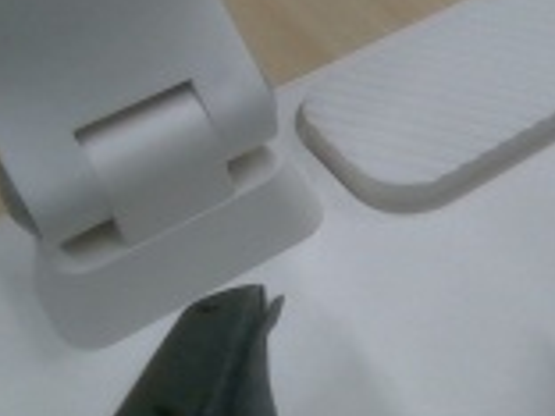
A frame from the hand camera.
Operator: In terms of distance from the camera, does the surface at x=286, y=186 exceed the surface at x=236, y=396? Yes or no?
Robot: Yes
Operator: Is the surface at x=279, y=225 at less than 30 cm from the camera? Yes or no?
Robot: Yes
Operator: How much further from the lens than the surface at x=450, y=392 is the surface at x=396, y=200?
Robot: 2.5 cm
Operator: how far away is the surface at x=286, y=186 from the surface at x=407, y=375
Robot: 3.7 cm
